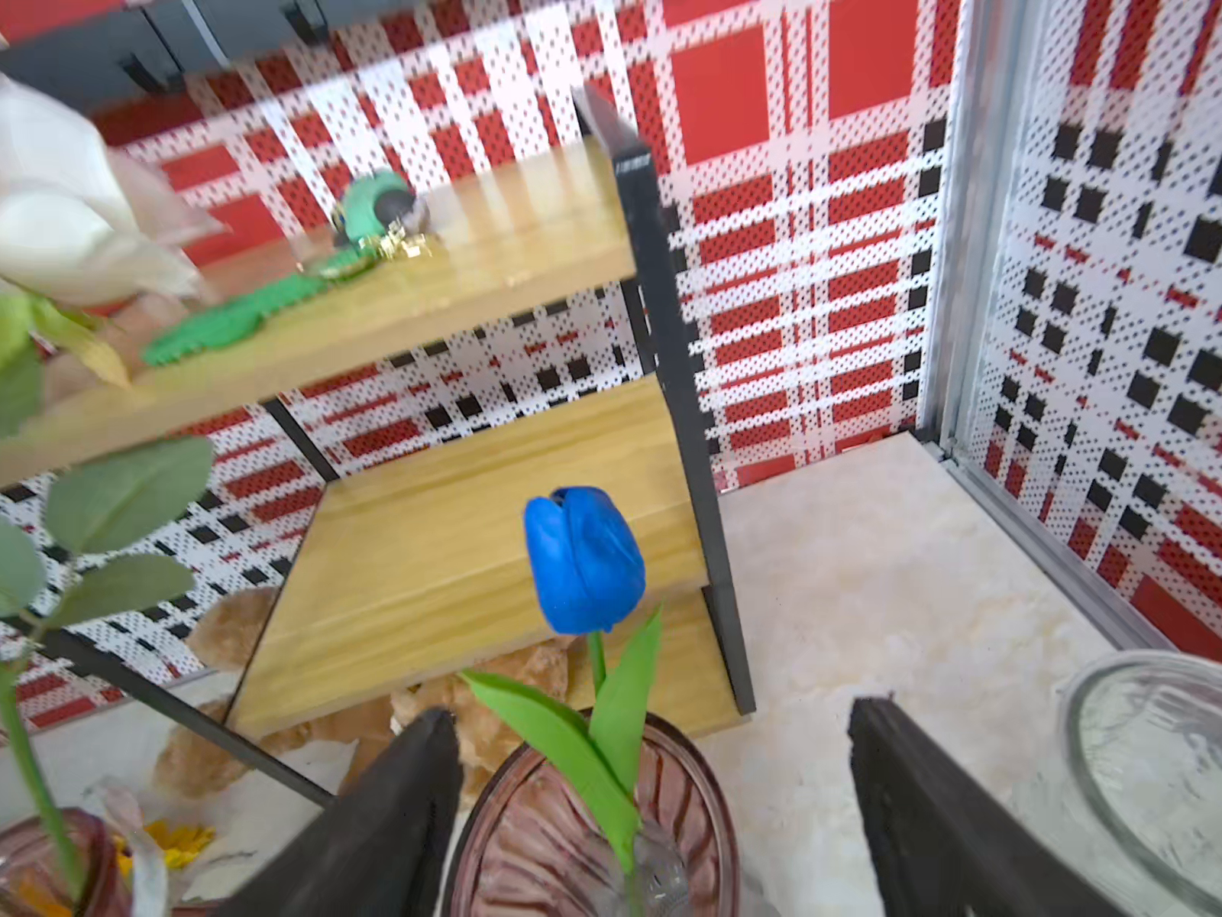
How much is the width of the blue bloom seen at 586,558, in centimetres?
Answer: 3.1 cm.
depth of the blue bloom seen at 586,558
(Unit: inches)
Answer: 5.7 in.
